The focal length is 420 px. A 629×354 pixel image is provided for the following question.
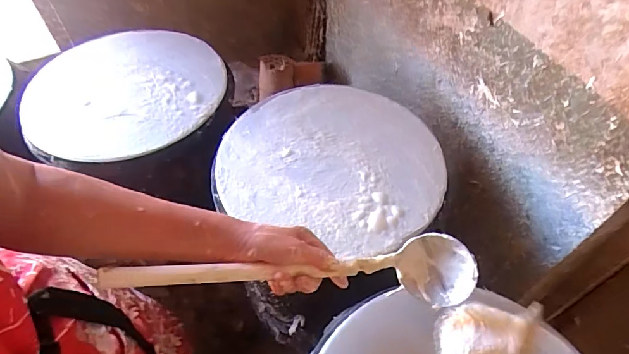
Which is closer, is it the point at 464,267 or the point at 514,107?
the point at 464,267

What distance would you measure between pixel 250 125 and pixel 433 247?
0.410 metres

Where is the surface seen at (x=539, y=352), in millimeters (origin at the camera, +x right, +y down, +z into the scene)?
(279, 218, 516)

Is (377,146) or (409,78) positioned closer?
(377,146)

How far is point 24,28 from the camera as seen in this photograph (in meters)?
1.389

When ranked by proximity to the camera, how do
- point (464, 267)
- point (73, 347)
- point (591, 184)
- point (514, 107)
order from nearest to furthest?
point (73, 347), point (464, 267), point (591, 184), point (514, 107)

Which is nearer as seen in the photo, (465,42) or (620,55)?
(620,55)

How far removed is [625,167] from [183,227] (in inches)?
22.31

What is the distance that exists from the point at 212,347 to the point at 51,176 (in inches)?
44.24

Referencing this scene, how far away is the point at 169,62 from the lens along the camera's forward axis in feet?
3.086

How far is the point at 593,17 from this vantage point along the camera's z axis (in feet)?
1.747

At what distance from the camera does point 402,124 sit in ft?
2.548

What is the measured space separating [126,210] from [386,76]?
0.819 meters

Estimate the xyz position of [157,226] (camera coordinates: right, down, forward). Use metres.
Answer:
(-0.156, 0.049, 0.428)

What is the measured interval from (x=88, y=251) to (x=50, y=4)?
1.175m

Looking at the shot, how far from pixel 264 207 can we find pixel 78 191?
28.8cm

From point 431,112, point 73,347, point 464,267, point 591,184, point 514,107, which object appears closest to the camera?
point 73,347

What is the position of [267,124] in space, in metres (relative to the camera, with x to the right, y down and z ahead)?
(-0.084, -0.095, 0.773)

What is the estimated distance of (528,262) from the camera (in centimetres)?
78.6

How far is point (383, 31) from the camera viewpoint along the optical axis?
1.046 meters

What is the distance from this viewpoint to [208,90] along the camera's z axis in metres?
0.851

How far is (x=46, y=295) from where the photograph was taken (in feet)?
1.370

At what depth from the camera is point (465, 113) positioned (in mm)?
832
